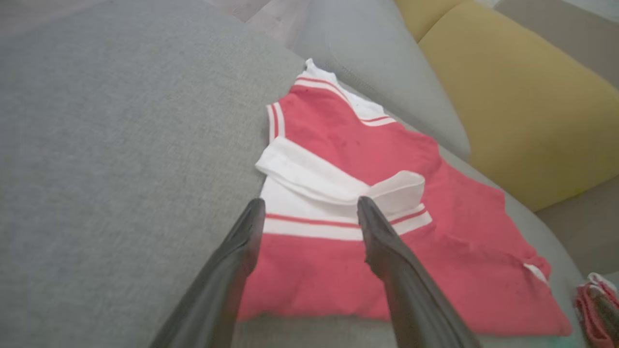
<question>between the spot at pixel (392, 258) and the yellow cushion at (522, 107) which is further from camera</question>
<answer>yellow cushion at (522, 107)</answer>
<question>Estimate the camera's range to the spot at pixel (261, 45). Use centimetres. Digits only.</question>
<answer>29.4</answer>
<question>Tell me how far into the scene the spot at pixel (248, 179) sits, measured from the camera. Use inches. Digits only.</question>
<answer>6.6</answer>
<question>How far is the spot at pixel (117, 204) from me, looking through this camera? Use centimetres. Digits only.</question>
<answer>12.2</answer>
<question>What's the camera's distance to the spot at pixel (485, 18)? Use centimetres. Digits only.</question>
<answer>100.1</answer>
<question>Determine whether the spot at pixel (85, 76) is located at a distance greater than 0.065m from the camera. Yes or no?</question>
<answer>Yes.</answer>
